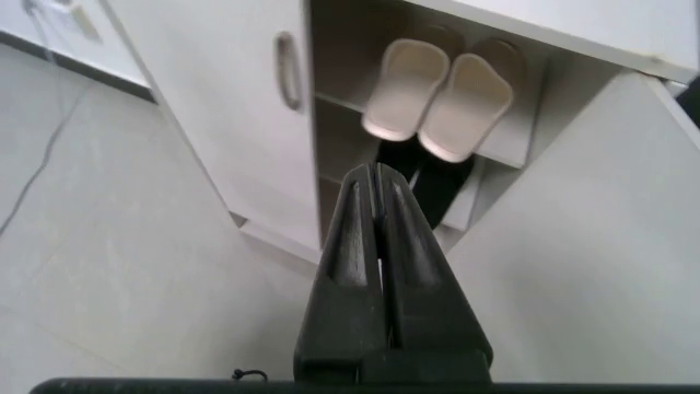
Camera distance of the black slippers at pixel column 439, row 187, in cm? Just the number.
66.0
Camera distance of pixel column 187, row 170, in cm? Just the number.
112.2
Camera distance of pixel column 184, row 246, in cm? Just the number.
101.7
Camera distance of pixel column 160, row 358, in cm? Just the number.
93.0
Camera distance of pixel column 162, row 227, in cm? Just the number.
104.3
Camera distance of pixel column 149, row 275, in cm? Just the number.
99.3
